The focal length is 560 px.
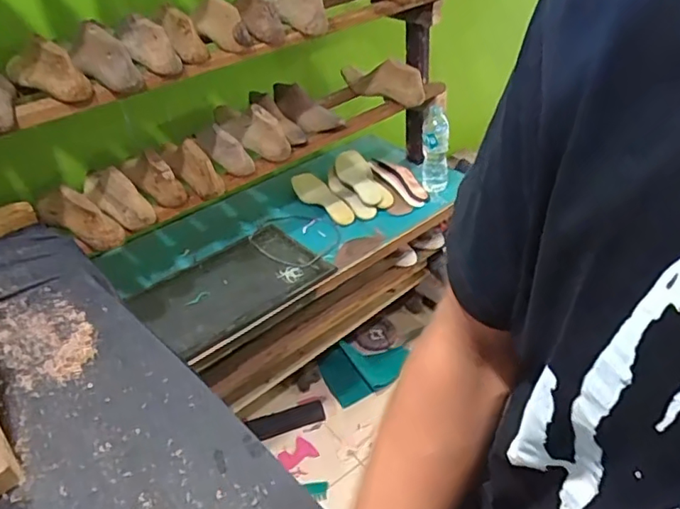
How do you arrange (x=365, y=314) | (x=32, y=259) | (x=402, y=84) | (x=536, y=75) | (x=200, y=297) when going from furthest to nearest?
1. (x=365, y=314)
2. (x=402, y=84)
3. (x=200, y=297)
4. (x=32, y=259)
5. (x=536, y=75)

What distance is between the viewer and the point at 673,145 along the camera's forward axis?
0.669 ft

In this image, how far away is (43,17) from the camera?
1105mm

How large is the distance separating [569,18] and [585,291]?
0.118m

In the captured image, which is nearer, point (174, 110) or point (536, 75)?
point (536, 75)

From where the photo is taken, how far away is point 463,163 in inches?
80.61

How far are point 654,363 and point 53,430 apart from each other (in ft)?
2.024

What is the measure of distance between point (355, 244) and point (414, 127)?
44.0 cm

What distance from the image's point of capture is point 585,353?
0.797 ft

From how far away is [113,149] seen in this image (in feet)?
4.054

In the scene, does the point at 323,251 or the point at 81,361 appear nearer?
the point at 81,361

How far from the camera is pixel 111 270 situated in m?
1.225

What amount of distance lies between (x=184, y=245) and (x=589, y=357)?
1197 mm

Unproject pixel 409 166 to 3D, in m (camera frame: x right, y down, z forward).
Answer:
(0.196, -0.249, 1.574)

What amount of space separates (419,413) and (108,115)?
1003mm

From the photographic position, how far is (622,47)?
0.727 feet

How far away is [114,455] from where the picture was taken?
0.591m

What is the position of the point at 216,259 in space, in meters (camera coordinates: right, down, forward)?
(-0.283, 0.011, 1.275)

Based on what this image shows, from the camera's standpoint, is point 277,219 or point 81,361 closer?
point 81,361

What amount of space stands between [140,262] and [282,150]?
0.439 metres

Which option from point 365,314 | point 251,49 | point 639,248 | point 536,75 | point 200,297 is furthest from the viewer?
point 365,314

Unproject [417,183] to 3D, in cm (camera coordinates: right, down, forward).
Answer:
(20.3, -18.6, 146.0)

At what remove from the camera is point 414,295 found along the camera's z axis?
1.937 m
